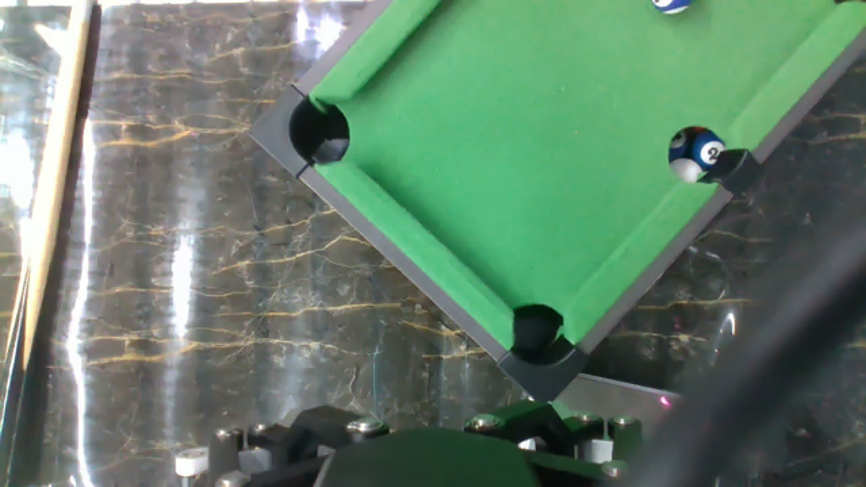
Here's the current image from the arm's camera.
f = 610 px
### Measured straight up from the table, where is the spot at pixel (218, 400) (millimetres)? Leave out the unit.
0

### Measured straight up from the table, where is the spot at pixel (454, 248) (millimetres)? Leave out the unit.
55

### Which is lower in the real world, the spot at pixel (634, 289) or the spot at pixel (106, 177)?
spot at pixel (106, 177)

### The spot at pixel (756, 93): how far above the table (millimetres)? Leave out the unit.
55

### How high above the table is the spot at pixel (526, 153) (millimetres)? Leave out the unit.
55

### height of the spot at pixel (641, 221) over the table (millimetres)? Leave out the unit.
57

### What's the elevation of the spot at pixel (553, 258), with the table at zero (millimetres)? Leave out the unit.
57

